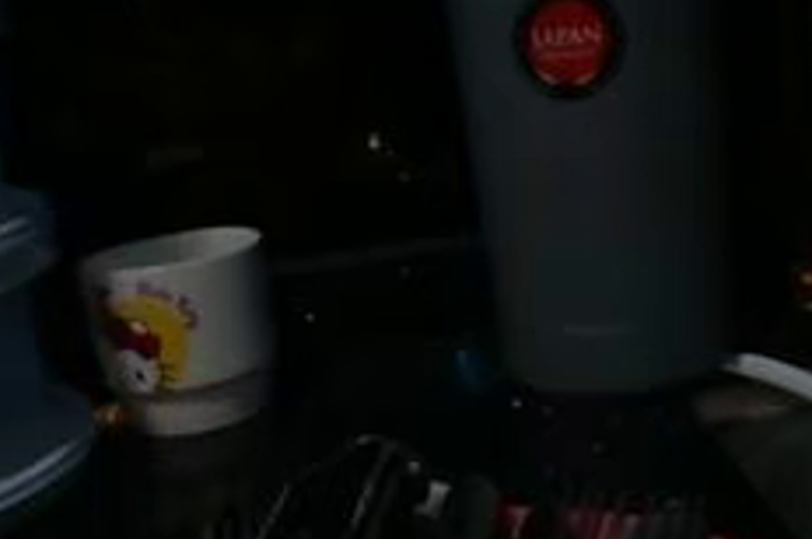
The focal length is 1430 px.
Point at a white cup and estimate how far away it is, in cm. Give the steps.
Location: (173, 302)
Opposite edges: (95, 346), (268, 321)
Span in the image = √((268 - 95)² + (346 - 321)²) = 175 px
Actual span ≈ 7.8 cm
Depth = focal length · actual span / span in the image = 1430 · 7.8 / 175 = 63.7 cm
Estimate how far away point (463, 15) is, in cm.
60.8
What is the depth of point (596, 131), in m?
0.597
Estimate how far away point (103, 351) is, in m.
0.651
